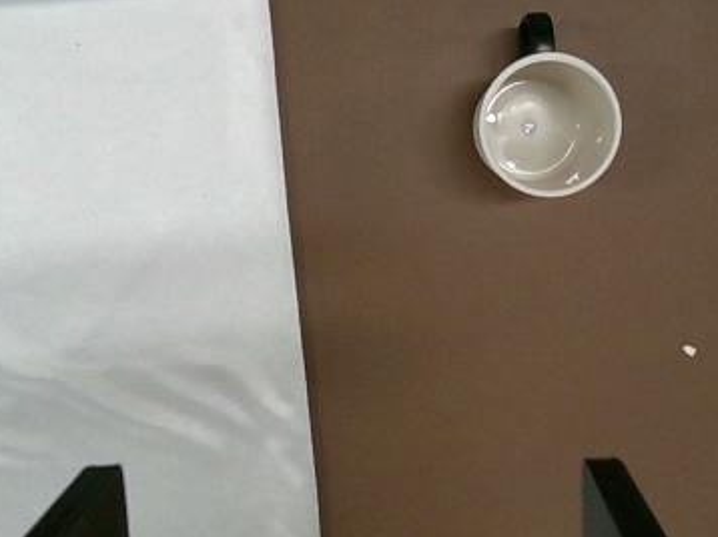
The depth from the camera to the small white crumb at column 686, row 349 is 23.9 inches.
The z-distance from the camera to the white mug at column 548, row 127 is 22.8 inches.
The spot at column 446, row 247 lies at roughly 23.8 inches from the camera.
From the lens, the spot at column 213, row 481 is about 25.2 inches away.
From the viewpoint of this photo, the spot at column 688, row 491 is 24.7 inches away.
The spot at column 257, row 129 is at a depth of 23.3 inches.
